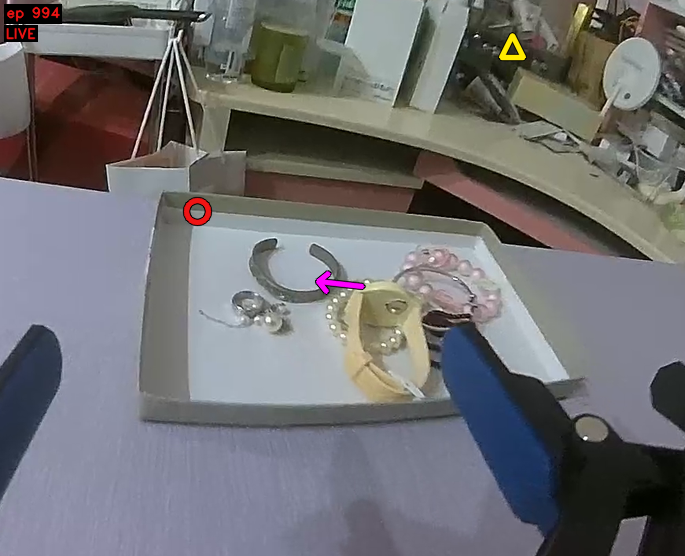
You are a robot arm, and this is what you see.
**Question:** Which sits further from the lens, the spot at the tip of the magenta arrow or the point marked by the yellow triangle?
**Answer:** the point marked by the yellow triangle

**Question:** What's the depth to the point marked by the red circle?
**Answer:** 36.4 cm

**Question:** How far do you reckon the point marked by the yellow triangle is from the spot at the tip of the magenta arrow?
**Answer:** 88.2 cm

